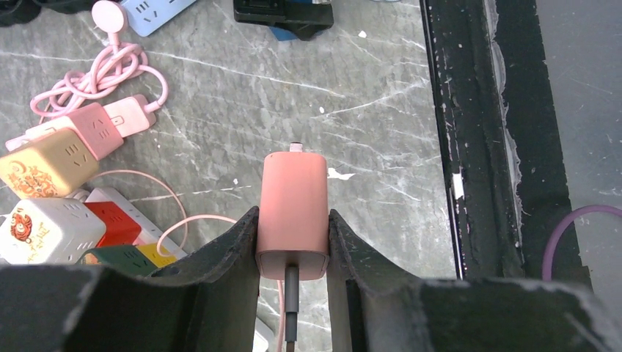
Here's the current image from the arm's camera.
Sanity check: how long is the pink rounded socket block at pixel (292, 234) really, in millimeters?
I'd say 43 mm.
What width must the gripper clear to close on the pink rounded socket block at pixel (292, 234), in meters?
I'd say 0.026 m.
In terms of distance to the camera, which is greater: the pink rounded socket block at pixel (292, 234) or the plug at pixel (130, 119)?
Probably the plug.
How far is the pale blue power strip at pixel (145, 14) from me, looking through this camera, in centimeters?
Approximately 41.0 cm.
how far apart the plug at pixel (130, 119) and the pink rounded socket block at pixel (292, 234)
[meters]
That's roughly 0.382 m.
